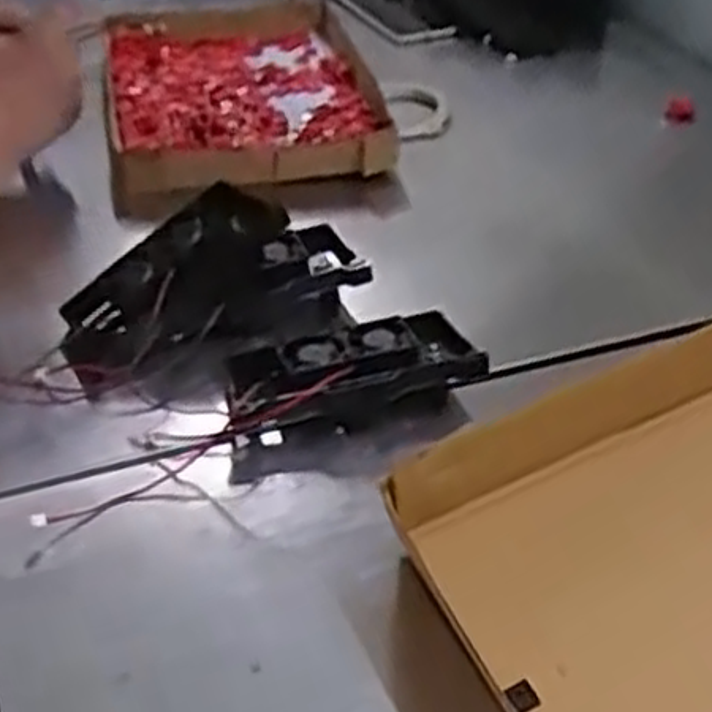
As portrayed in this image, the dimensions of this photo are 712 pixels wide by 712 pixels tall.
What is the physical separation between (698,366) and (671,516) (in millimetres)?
82

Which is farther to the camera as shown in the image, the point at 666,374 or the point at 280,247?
the point at 280,247

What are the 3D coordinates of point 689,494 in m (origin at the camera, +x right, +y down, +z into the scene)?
(0.166, 0.069, 0.528)

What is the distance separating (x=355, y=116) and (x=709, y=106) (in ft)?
2.49

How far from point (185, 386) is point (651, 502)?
0.29 m

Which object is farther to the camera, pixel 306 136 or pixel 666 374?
pixel 306 136

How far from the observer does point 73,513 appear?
22.28 inches

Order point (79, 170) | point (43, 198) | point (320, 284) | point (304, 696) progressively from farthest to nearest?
point (79, 170) → point (43, 198) → point (320, 284) → point (304, 696)

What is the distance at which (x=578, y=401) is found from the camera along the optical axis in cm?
54.6

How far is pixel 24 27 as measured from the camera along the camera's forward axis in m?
0.90

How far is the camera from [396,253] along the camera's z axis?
0.77m

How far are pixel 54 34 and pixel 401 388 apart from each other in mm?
511

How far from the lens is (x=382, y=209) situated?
85.6cm

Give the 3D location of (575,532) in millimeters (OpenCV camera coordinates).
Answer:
(109, 88, 526)

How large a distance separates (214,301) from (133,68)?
0.45 meters

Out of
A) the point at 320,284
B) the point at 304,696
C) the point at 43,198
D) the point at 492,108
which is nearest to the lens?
the point at 304,696

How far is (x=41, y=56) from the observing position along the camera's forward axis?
37.19 inches

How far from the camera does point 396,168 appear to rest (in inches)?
34.59

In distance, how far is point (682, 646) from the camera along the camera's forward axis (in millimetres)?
555

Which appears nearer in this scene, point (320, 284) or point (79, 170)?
point (320, 284)

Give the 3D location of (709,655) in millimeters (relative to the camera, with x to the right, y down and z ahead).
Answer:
(188, 159, 556)

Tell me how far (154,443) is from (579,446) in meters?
0.24

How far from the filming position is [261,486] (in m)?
0.60
